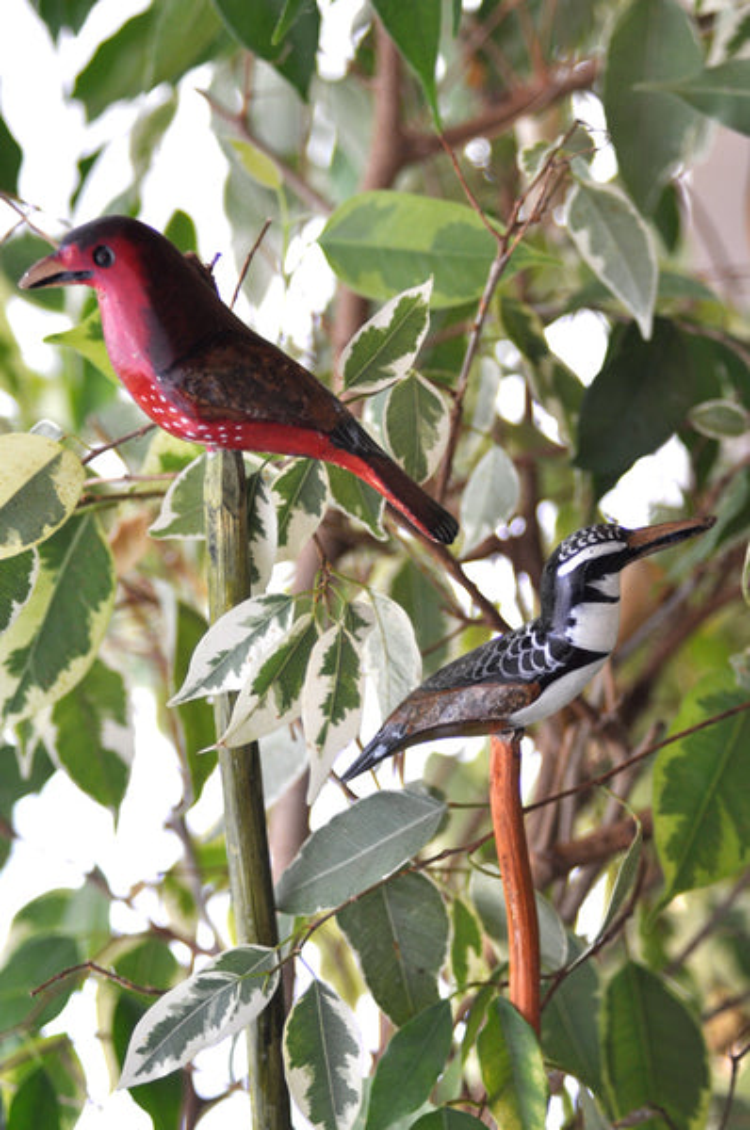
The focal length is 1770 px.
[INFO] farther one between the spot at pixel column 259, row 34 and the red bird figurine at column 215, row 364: The spot at pixel column 259, row 34
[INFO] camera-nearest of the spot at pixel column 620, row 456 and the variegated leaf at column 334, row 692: The variegated leaf at column 334, row 692
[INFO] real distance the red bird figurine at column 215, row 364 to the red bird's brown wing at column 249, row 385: 1.0 cm
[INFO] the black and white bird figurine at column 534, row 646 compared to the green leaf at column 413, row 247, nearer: The black and white bird figurine
